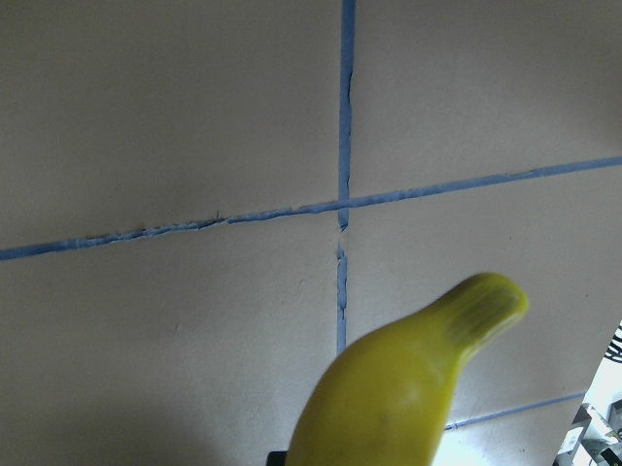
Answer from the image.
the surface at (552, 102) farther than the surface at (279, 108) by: 0.059 m.
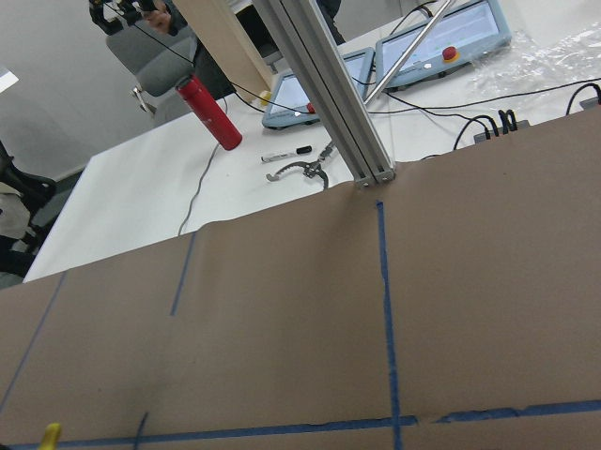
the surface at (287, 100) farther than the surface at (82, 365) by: 0.344 m.
